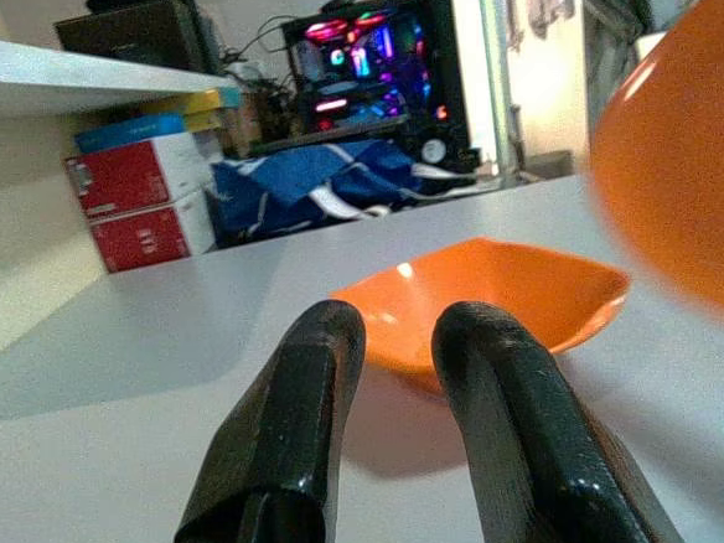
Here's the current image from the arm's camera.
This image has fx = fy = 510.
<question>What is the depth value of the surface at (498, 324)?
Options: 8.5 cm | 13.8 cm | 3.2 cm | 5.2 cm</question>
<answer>8.5 cm</answer>
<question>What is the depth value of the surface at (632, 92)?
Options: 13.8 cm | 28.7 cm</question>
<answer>28.7 cm</answer>
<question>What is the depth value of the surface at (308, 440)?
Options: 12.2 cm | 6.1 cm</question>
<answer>6.1 cm</answer>
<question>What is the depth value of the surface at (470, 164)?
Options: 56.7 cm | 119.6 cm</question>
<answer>119.6 cm</answer>
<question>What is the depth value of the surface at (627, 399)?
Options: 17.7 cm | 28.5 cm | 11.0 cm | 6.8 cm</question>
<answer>28.5 cm</answer>
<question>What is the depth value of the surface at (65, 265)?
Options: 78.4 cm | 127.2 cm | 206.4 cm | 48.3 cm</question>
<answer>78.4 cm</answer>
